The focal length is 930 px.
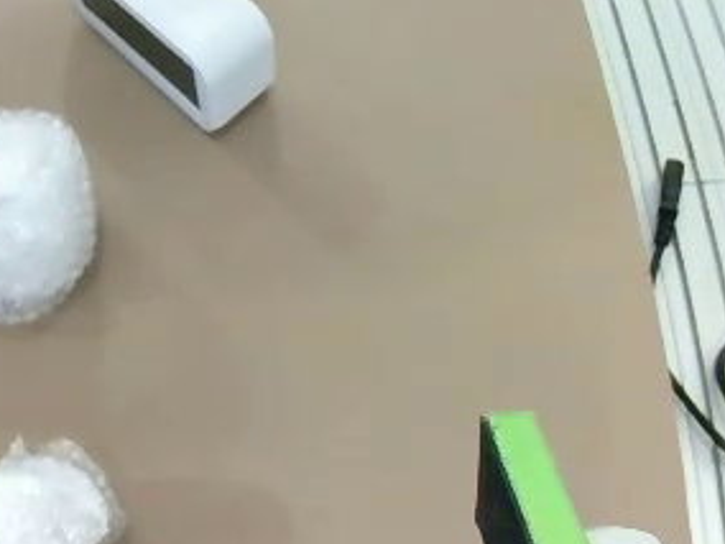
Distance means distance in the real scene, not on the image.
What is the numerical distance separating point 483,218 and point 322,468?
159mm

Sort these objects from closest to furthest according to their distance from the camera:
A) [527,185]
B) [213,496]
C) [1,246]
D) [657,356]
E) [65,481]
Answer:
[65,481] → [1,246] → [213,496] → [657,356] → [527,185]

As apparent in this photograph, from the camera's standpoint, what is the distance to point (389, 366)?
466mm

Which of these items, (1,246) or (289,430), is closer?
(1,246)

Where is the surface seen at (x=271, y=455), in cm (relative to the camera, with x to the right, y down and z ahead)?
(-4.3, 9.0, 44.7)

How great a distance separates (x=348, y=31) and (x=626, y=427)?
27.7 cm

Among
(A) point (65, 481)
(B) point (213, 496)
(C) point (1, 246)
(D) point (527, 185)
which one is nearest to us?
(A) point (65, 481)

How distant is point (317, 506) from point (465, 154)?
0.682ft

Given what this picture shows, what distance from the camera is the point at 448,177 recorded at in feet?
1.667

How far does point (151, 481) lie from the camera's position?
0.439 meters

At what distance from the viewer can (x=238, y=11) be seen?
1.511ft

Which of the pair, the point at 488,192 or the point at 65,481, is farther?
the point at 488,192

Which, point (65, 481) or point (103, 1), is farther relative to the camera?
point (103, 1)

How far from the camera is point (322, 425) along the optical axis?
17.87 inches

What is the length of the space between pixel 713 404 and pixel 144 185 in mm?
398

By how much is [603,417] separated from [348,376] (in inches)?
5.20

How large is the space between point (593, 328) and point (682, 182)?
0.779ft

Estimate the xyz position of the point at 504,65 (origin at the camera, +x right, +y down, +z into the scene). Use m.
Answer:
(0.086, -0.120, 0.538)

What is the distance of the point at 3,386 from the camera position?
1.483ft

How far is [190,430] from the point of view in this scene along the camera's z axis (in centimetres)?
44.9

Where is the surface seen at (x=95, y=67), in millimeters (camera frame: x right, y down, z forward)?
(-157, -121, 526)

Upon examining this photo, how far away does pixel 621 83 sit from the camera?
2.281ft

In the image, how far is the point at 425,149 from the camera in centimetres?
51.4
